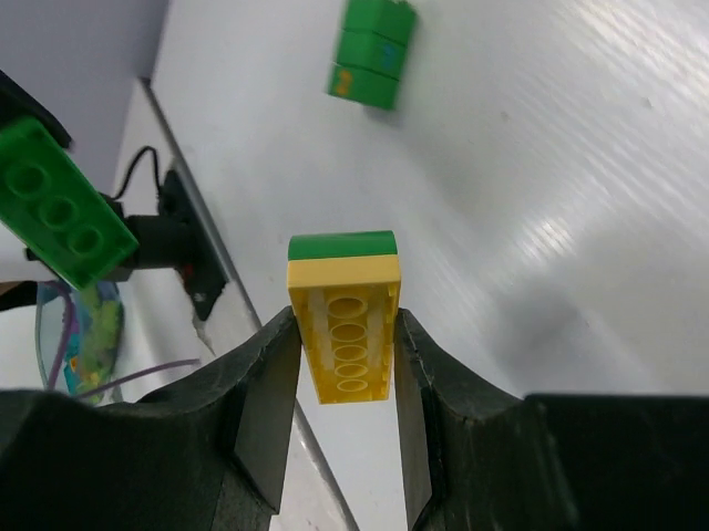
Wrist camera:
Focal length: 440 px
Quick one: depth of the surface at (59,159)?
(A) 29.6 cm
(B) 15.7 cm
B

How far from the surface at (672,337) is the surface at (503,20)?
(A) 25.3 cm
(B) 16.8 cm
B

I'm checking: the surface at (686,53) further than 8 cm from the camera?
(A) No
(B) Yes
B

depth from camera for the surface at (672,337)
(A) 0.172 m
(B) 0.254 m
A

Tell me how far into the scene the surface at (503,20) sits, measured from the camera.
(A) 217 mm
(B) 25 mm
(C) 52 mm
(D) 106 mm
A

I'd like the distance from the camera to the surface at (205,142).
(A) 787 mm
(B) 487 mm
B

